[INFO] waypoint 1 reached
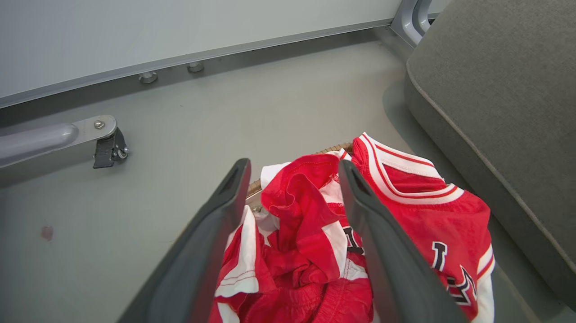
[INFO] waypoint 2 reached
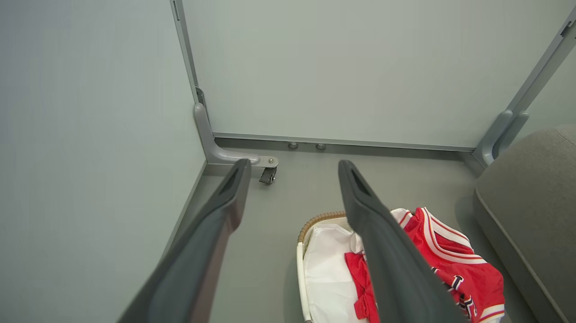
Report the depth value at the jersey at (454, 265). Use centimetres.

35.3 cm

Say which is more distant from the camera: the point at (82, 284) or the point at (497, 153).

the point at (497, 153)

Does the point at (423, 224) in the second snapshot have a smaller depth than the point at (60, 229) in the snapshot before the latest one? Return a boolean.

false

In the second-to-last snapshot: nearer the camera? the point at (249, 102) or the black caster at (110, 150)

the black caster at (110, 150)

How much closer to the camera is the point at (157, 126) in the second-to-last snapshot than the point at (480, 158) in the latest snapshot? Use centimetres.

30.7 cm

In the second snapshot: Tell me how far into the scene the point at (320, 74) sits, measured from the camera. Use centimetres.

60.0 cm

